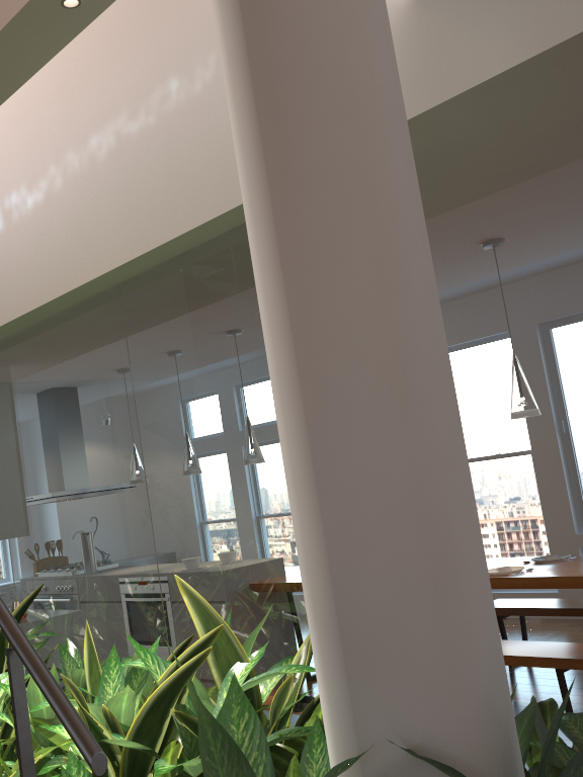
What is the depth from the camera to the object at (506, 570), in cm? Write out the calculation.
Edges: (488, 572), (524, 569)
Physical size across the line of sight ~ 19.8 cm
Apparent size = sqrt((524 - 488)**2 + (572 - 569)**2) = 36 px
Focal length ~ 900 px
Distance = focal length * physical size / apparent size = 900 * 19.8 / 36 = 495.0 cm
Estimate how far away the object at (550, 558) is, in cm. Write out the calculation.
Edges: (532, 560), (575, 557)
Physical size across the line of sight ~ 25.3 cm
Apparent size = sqrt((575 - 532)**2 + (560 - 557)**2) = 43 px
Distance = focal length * physical size / apparent size = 900 * 25.3 / 43 = 529.5 cm
